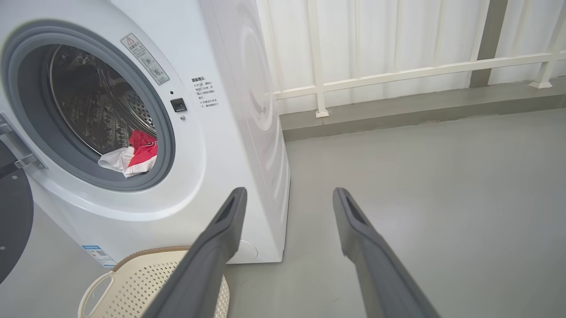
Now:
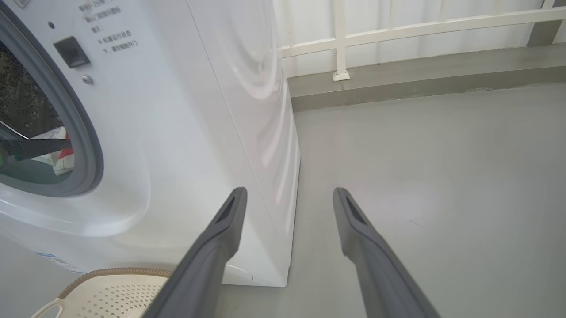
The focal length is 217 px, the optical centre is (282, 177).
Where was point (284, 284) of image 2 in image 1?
[280, 260]
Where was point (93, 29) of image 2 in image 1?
[199, 97]
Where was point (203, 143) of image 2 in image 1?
[239, 149]
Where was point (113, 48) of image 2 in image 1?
[206, 105]
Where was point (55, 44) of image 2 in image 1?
[170, 101]
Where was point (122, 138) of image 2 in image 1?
[191, 148]
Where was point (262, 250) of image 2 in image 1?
[266, 224]
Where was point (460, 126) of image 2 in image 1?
[413, 150]
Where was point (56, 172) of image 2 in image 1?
[126, 175]
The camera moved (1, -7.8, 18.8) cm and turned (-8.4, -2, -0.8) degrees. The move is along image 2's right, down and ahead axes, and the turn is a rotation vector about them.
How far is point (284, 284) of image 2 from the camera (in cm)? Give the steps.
Match in image 1: (280, 260)
Lens distortion: small
With the camera's turn undone = (280, 260) rotated by (8.4, 2, 0.8) degrees = (287, 225)
Disparity in y = 225 - 284 = -59 px
Pixels from centre = 225 - 177 = 48 px
Depth = (focal length × move down - pixels from centre × move ahead) / disparity = (217 × (-7.8) - 48 × 18.8) / (-59) = (-1692.6 - 902.4) / (-59) = -2595 / (-59) = 44.0 cm
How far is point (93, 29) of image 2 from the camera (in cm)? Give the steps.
Match in image 1: (199, 97)
Lens distortion: too large to triangulate
Depth ≈ 14.1 cm
